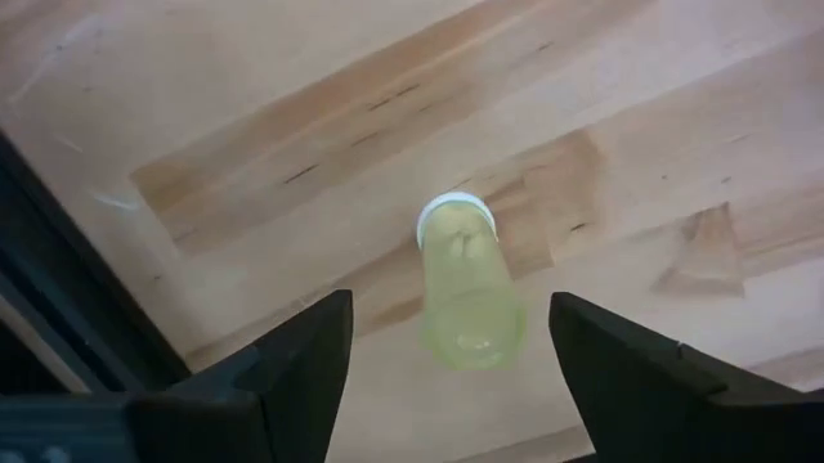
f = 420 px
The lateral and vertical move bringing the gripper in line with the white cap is 4 millimetres right and 19 millimetres up.
